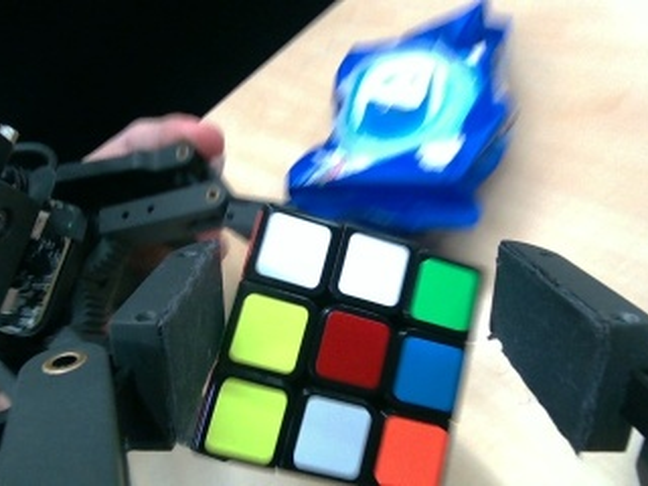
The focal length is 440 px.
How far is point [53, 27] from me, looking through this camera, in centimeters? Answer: It's roughly 71.6 centimeters from the lens.
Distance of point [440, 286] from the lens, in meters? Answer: Estimated at 0.120 meters.
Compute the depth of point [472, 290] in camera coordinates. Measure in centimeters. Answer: About 11.2 centimeters from the camera.
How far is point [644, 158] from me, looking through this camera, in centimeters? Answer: Roughly 22.4 centimeters.
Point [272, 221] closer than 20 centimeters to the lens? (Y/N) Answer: Y
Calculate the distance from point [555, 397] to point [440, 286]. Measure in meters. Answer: Estimated: 0.045 meters.
